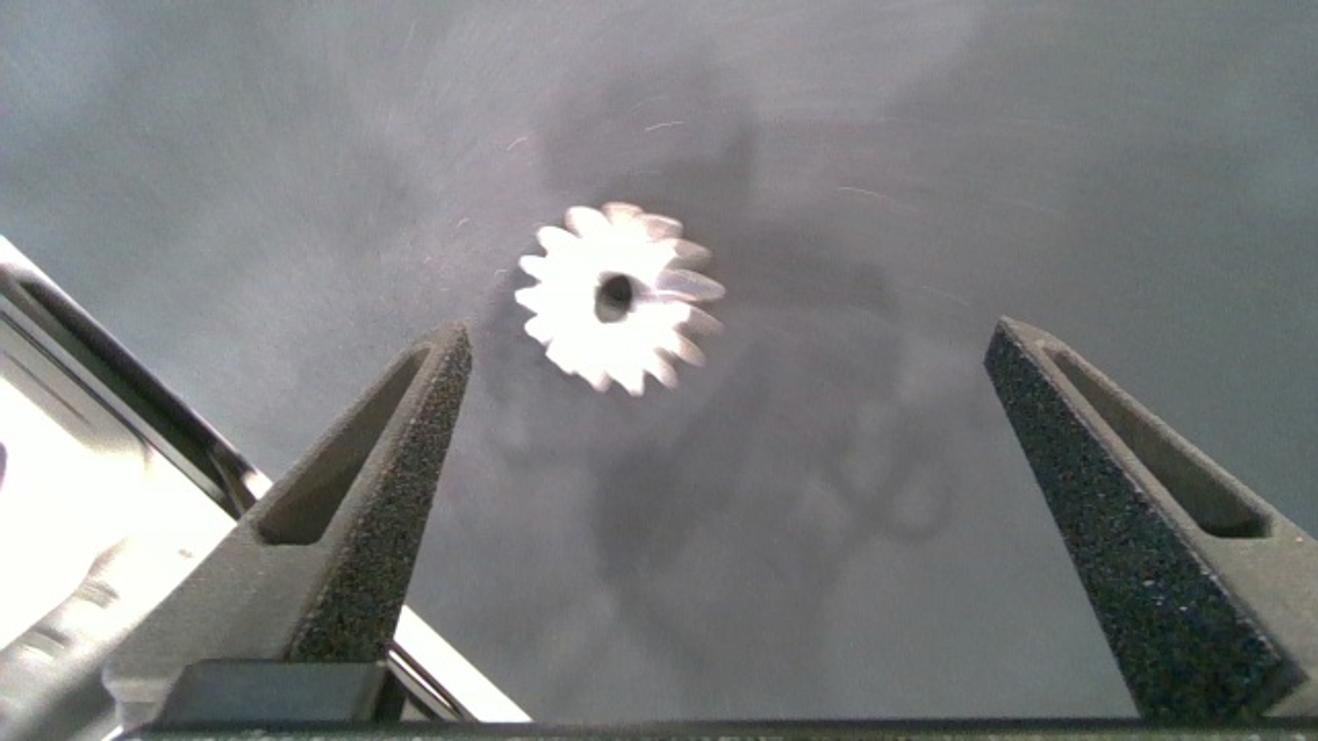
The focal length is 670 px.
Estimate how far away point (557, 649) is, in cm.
25.6
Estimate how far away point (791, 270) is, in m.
0.206
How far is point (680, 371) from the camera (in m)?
0.218
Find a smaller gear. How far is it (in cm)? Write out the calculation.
Location: (620, 289)
Edges: (579, 376), (658, 217)
Size in the image = sqrt((658 - 579)^2 + (376 - 217)^2) = 178 px
Physical size: about 4.8 cm
Depth = focal length * physical size / size in the image = 670 * 4.8 / 178 = 18.1 cm
